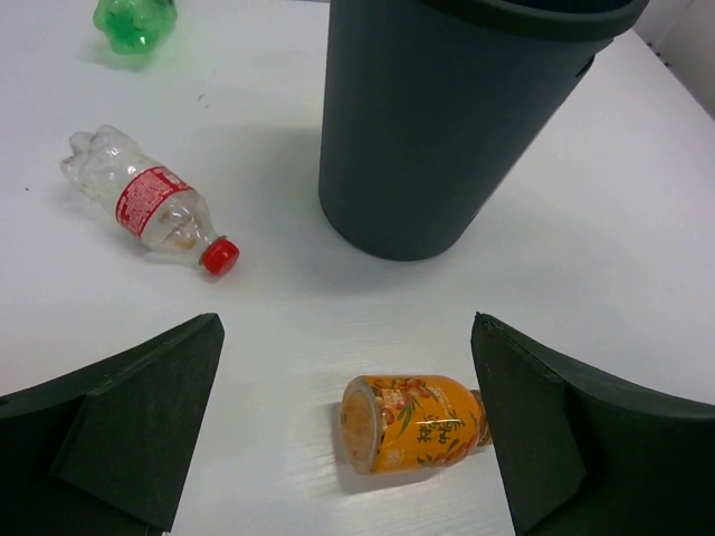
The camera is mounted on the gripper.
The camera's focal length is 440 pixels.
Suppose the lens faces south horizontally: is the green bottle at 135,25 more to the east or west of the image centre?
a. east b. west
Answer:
a
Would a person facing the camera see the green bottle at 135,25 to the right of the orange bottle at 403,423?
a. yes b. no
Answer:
a
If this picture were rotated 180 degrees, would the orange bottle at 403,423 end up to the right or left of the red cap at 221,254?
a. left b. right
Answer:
a
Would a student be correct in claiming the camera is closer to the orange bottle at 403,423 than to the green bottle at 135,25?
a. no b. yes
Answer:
b
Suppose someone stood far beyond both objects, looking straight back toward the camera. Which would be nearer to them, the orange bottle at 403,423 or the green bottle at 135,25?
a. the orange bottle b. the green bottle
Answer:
b
